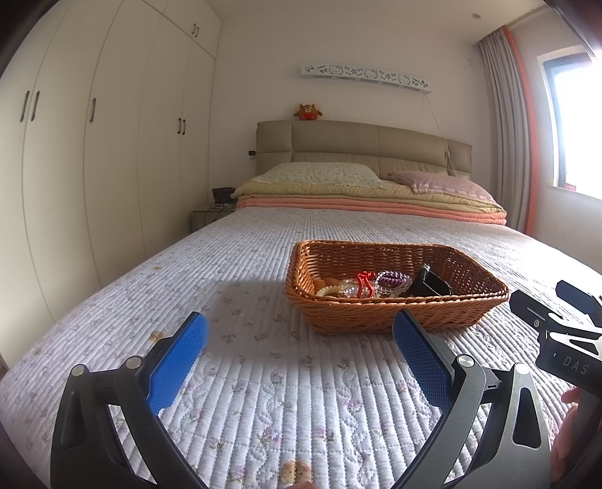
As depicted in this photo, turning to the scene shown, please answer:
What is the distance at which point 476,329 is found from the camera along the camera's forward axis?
0.757 feet

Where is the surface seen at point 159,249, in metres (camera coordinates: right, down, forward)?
(-0.933, 0.007, 1.326)

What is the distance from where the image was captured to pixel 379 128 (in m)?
1.576

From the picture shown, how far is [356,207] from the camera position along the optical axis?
3.769 feet

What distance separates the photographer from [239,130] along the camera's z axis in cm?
178.9

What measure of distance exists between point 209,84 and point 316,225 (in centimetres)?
187.5

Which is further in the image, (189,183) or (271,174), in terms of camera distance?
(189,183)

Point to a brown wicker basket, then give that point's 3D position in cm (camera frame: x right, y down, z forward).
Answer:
(376, 320), at (7.7, 7.3, 21.9)

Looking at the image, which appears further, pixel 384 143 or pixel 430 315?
pixel 384 143

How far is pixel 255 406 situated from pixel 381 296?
19.9cm

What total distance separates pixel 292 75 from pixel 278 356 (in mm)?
2124

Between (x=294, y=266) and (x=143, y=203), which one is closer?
(x=294, y=266)

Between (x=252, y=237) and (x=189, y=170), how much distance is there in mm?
1371

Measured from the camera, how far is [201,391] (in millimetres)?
158

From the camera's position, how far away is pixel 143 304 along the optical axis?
272 millimetres

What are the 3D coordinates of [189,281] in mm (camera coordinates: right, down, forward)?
(-186, 54, 352)

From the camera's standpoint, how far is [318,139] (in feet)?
5.301

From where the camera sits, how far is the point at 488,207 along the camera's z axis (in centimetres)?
111.6
